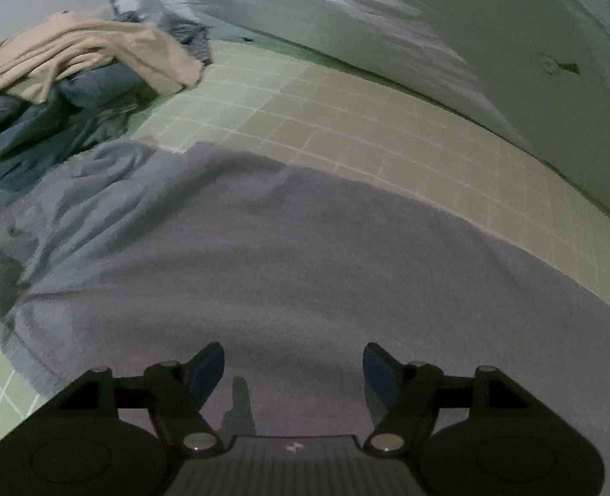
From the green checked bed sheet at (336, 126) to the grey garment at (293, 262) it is 18 centimetres.
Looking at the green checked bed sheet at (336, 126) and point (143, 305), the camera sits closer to point (143, 305).
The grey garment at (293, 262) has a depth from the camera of 21 centimetres.
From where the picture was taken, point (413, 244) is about 22 centimetres away.
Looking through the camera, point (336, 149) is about 29 centimetres away.
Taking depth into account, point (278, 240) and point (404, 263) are 9 centimetres apart.
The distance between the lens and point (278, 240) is 23 centimetres.
